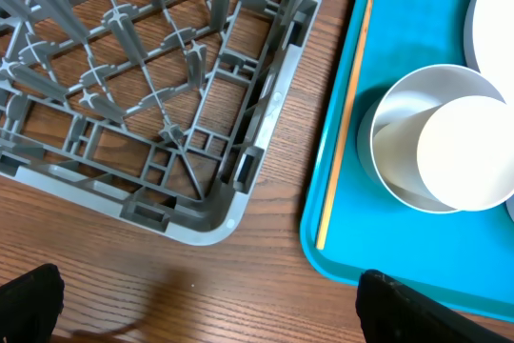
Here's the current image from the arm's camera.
Is the hand placed to the left of the grey bowl near (408, 102)? True or false?
=> True.
Is the white cup near (467, 151) positioned on the right of my jaws? True or false?
=> True.
